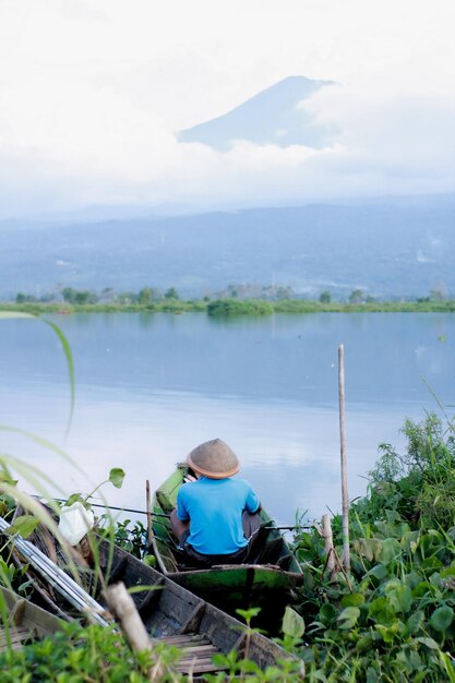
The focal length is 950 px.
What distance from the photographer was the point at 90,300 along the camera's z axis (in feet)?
218

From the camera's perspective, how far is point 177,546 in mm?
6234

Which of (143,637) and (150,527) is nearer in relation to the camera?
(143,637)

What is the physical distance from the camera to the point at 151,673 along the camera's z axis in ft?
10.4

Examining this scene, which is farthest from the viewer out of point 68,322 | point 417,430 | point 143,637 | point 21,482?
point 68,322

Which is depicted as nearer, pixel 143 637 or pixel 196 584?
pixel 143 637

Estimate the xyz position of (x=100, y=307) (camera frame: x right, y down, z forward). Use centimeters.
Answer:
(-874, -237, 6575)

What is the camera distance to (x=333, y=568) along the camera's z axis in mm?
5559

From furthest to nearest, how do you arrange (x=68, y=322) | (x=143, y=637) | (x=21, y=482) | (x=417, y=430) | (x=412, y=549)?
(x=68, y=322) > (x=21, y=482) > (x=417, y=430) > (x=412, y=549) > (x=143, y=637)

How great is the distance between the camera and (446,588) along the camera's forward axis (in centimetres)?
499

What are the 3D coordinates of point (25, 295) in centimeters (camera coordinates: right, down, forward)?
(-1164, -267, 5488)

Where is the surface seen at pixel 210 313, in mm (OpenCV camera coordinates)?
(-1205, -1920, 65688)

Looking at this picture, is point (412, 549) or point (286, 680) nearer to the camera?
point (286, 680)

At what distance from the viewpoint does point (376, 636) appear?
4.61 metres

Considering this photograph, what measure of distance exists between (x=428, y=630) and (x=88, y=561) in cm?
232

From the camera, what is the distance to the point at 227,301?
207 feet

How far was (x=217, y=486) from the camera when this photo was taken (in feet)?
18.2

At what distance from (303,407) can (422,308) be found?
47.8m

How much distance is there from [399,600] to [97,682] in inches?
85.5

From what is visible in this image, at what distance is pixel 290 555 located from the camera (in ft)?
18.6

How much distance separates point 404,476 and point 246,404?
13.4m

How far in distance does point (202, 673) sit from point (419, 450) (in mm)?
3550

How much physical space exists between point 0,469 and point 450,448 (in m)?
3.34
